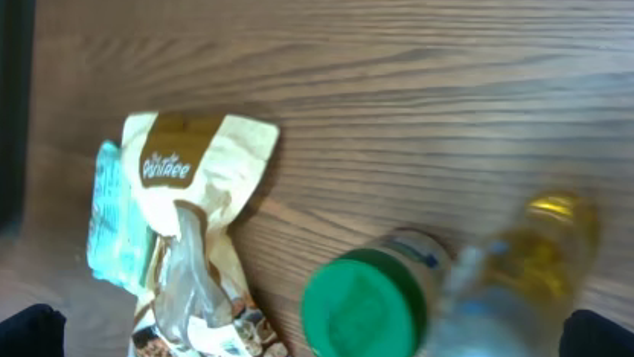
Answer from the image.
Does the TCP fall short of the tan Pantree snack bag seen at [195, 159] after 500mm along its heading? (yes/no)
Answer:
No.
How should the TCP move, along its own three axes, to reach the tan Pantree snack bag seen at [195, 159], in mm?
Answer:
Left by 95mm, down by 82mm, forward by 250mm.
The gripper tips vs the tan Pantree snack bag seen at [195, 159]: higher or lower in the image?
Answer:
Lower.
